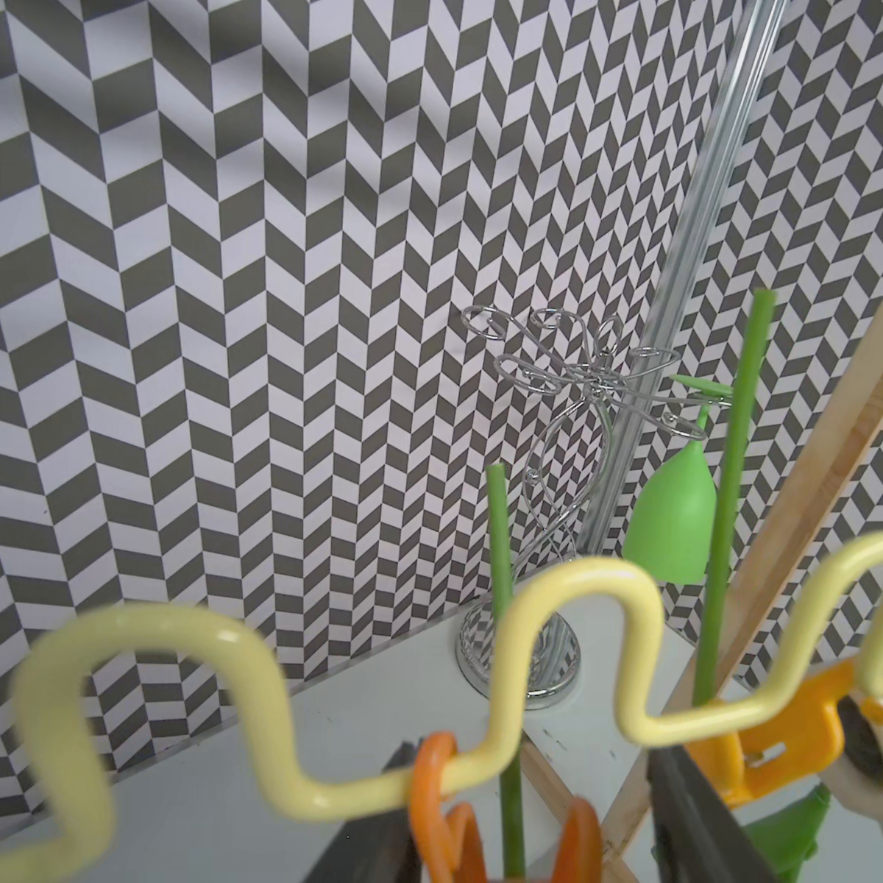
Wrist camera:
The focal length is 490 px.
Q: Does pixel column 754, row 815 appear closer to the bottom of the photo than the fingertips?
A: yes
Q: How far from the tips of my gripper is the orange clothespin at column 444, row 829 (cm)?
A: 2.5 cm
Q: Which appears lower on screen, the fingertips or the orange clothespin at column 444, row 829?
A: the orange clothespin at column 444, row 829
